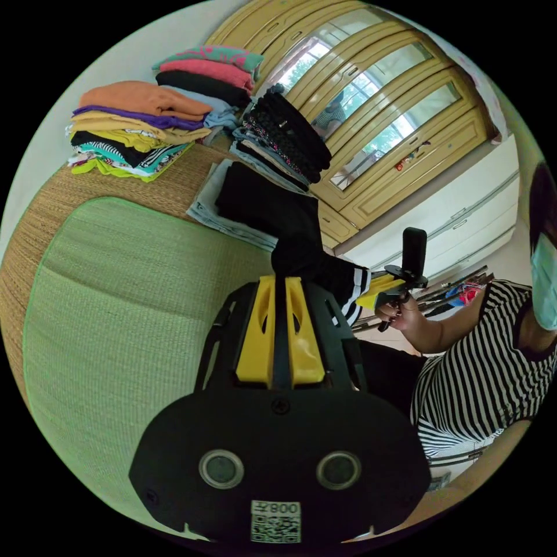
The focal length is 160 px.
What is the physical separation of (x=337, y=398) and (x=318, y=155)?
2.365 ft

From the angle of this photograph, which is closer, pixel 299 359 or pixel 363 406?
pixel 363 406

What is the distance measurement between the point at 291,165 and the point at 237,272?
51.2cm

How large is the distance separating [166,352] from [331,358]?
25.0 centimetres

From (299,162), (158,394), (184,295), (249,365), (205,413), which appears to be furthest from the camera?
(299,162)

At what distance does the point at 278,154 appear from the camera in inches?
20.12

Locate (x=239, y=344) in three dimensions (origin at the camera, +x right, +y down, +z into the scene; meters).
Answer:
(-0.019, 0.029, 0.074)

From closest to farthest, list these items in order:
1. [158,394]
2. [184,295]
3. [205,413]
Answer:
[205,413]
[158,394]
[184,295]

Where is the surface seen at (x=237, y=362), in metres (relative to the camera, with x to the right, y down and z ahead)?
(-0.019, 0.035, 0.067)

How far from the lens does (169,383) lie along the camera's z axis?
185 mm

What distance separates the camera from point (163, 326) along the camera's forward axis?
21.5 centimetres

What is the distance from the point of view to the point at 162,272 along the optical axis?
0.808ft

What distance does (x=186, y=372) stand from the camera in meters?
0.206

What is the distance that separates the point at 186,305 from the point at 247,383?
23.7cm

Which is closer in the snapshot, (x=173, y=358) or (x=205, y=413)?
(x=205, y=413)

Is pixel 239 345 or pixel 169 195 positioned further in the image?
pixel 169 195

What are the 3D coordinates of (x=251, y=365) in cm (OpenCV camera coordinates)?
(-1.3, 3.5, 6.6)

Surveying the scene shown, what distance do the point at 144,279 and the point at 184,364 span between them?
0.515 ft

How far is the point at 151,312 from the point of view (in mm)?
211

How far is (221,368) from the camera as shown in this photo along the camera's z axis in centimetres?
6.3

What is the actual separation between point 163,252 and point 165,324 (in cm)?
13.6

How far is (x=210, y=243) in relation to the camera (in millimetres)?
324

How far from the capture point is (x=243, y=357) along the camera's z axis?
6.9 centimetres
